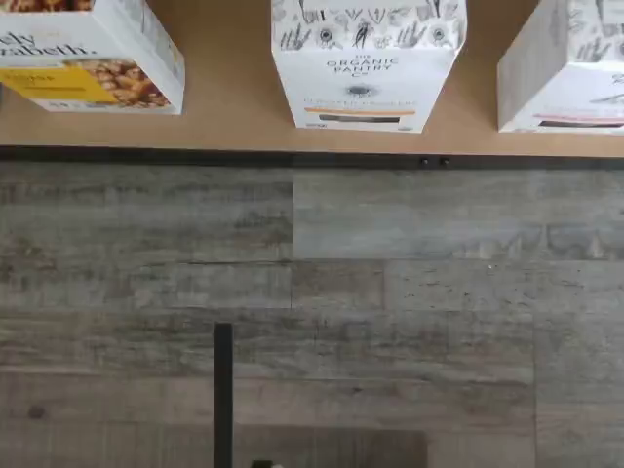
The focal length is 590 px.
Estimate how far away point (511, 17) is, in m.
0.56
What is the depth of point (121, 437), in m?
0.61
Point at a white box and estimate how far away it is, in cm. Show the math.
Position in the image: (370, 72)
Edge pixels: (276, 66), (451, 66)
Size in pixels = 451 - 276 = 175 px
Actual size ≈ 11.9 cm
Depth = focal length × actual size / size in pixels = 590 × 11.9 / 175 = 40.1 cm
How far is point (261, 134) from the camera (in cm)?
55.9
